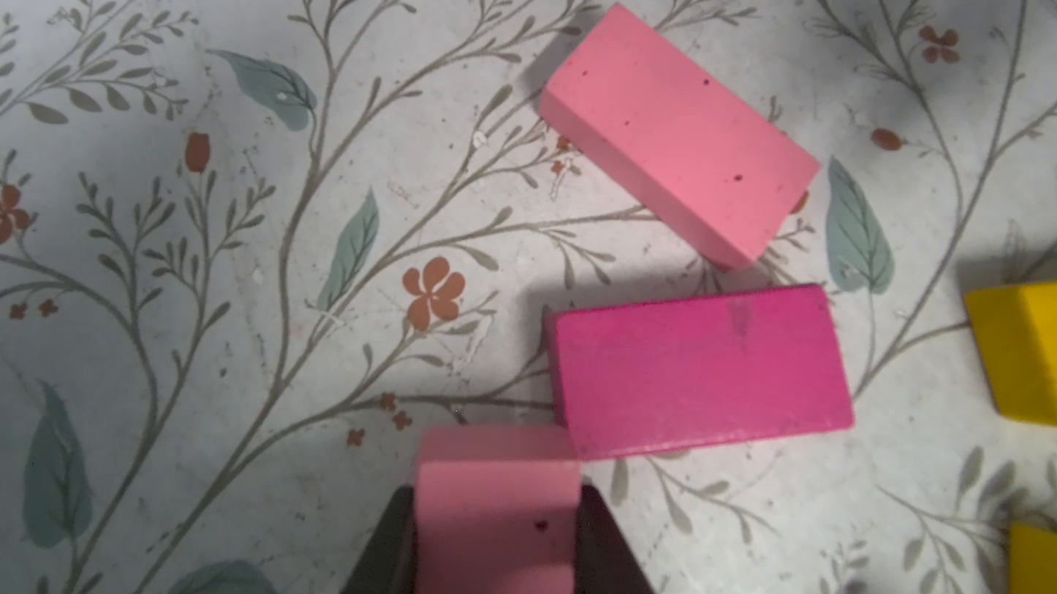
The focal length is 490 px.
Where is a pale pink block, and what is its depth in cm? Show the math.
Pixel: (678, 140)
Endpoints: (572, 54), (781, 225)
Size in the image = sqrt((781 - 572)^2 + (225 - 54)^2) = 270 px
True size ≈ 5.9 cm
Distance from the camera = focal length * true size / size in the image = 490 * 5.9 / 270 = 10.7 cm
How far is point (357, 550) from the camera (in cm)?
10.5
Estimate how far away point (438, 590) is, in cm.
8.1
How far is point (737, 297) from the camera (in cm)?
10.5
